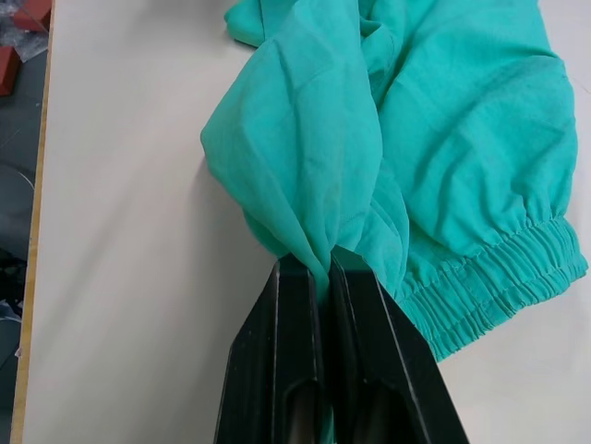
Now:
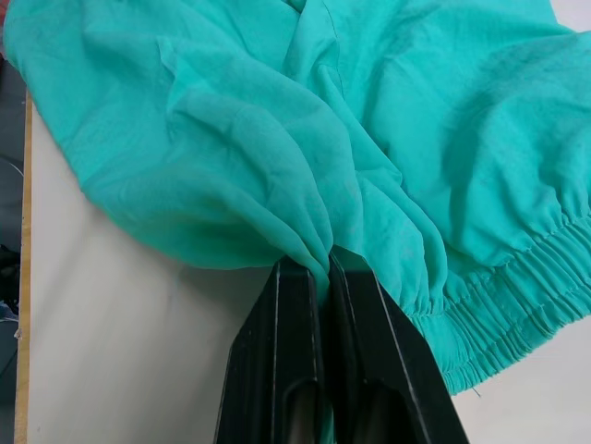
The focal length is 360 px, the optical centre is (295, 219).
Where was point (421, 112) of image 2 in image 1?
[413, 115]
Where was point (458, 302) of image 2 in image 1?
[428, 286]
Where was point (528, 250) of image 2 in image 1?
[497, 245]
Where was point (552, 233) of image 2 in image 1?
[517, 233]
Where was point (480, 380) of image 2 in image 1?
[442, 357]
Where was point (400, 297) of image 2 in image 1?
hidden
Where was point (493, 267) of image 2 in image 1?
[464, 258]
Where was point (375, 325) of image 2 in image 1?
on the gripper
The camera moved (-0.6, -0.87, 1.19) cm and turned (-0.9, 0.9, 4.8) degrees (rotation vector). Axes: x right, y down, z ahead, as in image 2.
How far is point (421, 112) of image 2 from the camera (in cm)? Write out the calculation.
Match in image 1: (413, 115)
Lens distortion: small
Without the rotation = (413, 115) rotated by (0.9, -0.9, -4.8) degrees = (398, 100)
Parallax in x = 398 - 421 = -23 px
Pixels from centre = 398 - 295 = 103 px
Depth = (focal length * move right - pixels from centre * move ahead) / parallax = (360 * (-0.6) - 103 * 1.19) / (-23) = (-216 - 122.57) / (-23) = -338.57 / (-23) = 14.7 cm
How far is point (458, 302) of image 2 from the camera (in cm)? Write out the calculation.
Match in image 1: (428, 286)
Lens distortion: small
Without the rotation = (428, 286) rotated by (0.9, -0.9, -4.8) degrees = (426, 269)
Parallax in y = 269 - 302 = -33 px
Pixels from centre = 269 - 219 = 50 px
Depth = (focal length * move down - pixels from centre * move ahead) / parallax = (360 * (-0.87) - 50 * 1.19) / (-33) = (-313.2 - 59.5) / (-33) = -372.7 / (-33) = 11.3 cm
